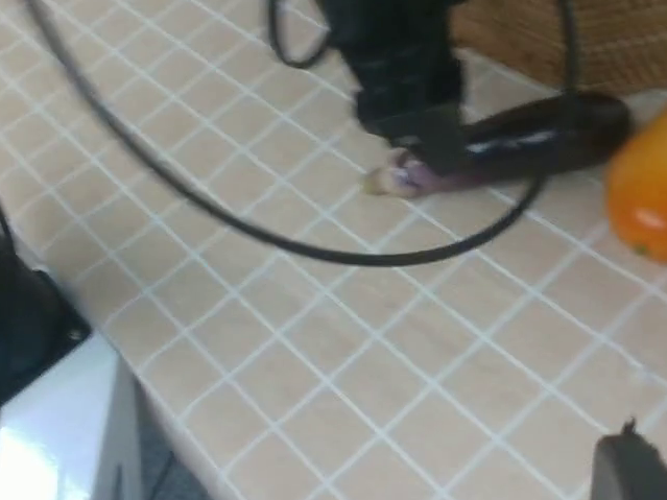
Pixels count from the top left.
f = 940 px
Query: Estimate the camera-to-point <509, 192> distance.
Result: roughly 22.9 inches
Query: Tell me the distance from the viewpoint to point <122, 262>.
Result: roughly 25.3 inches
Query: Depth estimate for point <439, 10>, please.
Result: roughly 17.3 inches
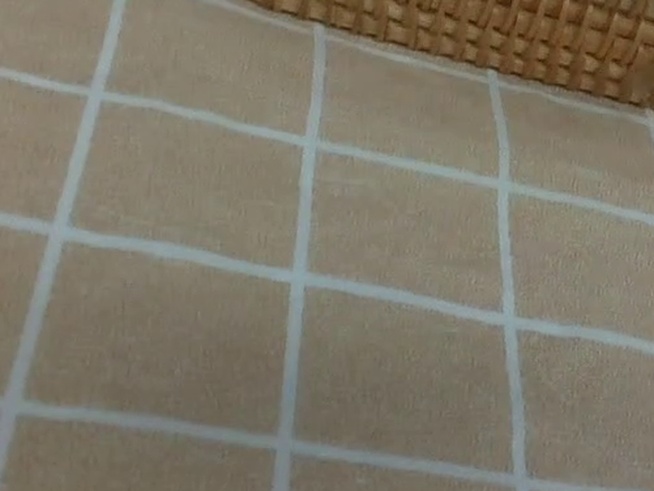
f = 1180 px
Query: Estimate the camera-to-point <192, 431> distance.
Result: roughly 8.7 inches
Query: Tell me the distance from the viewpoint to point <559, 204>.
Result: roughly 11.2 inches
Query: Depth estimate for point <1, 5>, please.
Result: roughly 10.8 inches
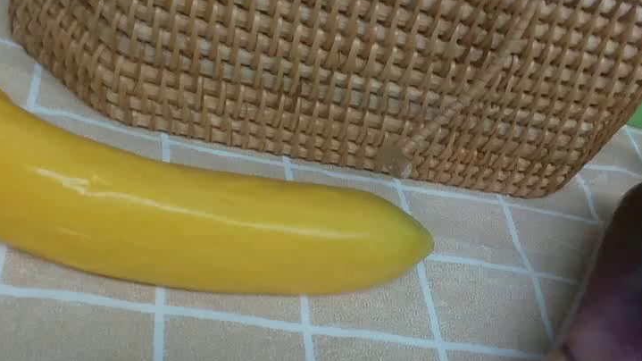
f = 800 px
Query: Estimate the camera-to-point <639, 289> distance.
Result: roughly 10.9 inches
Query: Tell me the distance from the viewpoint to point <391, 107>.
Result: roughly 11.9 inches
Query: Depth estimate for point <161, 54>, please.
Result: roughly 10.7 inches
